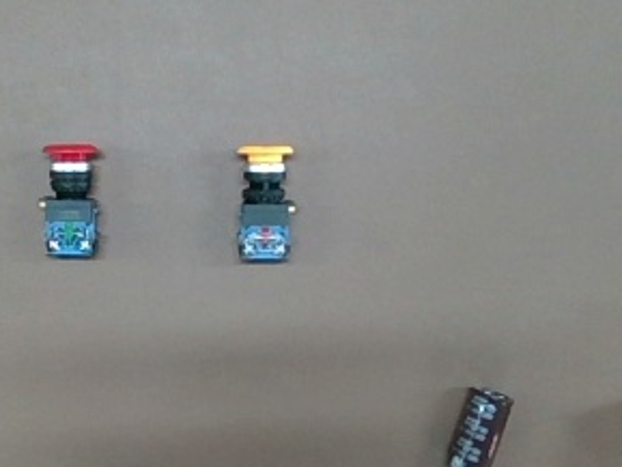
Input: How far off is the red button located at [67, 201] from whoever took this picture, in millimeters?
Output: 563
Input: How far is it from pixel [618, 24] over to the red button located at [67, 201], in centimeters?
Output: 40.6
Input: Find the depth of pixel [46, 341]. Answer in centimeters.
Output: 59.5
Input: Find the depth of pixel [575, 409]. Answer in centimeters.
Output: 64.5
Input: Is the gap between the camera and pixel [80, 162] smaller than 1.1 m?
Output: Yes
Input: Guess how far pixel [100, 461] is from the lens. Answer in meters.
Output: 0.605
